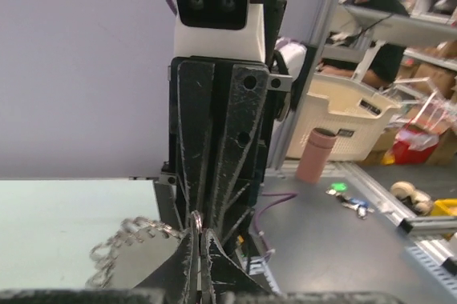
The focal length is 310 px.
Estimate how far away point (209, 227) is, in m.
0.18
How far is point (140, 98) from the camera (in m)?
0.69
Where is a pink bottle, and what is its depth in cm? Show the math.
Position in the image: (322, 139)
Edge pixels: (304, 181), (326, 129)
Span in pixels = sqrt((326 - 304)^2 + (181 - 129)^2) = 56 px
True span: about 14.1 cm
Distance from the camera = focal length * true span / span in pixels = 310 * 14.1 / 56 = 78.1 cm
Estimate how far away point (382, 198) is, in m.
0.81
